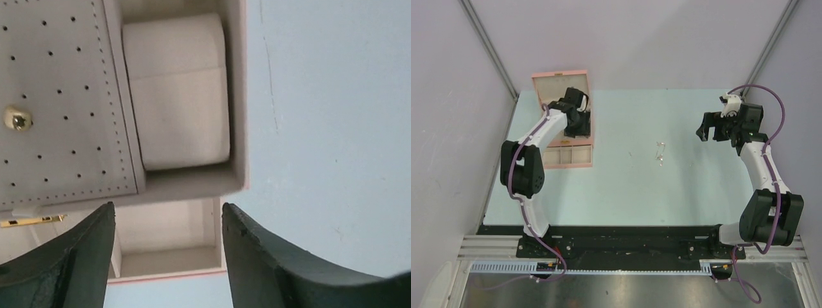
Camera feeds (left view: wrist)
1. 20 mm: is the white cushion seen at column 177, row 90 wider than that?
Yep
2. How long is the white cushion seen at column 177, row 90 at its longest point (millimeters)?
68 mm
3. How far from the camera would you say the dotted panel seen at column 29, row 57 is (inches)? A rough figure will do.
5 in
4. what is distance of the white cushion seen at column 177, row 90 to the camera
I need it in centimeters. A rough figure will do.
14 cm
